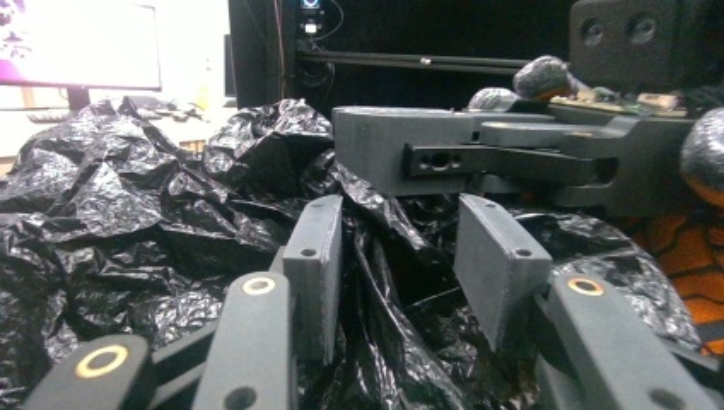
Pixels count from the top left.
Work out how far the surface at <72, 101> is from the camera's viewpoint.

approximately 153.7 centimetres

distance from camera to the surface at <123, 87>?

approximately 158.2 centimetres

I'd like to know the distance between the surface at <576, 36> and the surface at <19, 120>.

approximately 169.8 centimetres

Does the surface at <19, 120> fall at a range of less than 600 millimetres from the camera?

no

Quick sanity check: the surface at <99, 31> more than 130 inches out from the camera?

no

